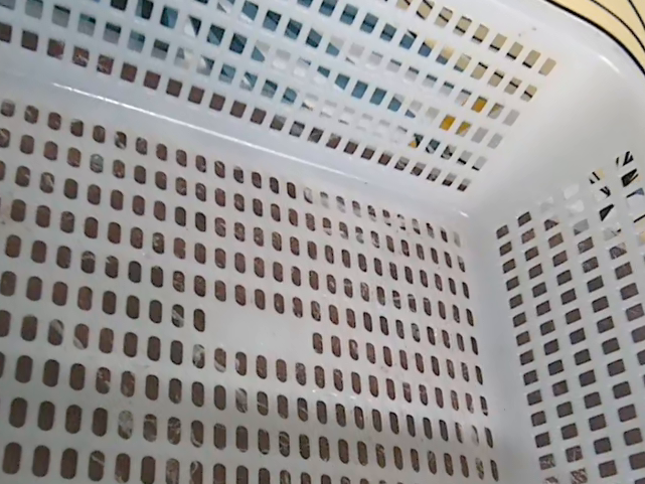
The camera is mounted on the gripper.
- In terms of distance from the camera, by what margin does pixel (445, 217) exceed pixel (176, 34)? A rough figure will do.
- approx. 0.09 m
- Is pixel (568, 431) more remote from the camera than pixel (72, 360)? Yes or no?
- yes
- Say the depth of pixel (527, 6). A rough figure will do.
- approx. 0.33 m
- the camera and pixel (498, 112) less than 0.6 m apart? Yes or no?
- yes
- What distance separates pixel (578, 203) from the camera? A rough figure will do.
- approx. 0.36 m
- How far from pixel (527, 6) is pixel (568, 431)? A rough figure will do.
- approx. 0.18 m
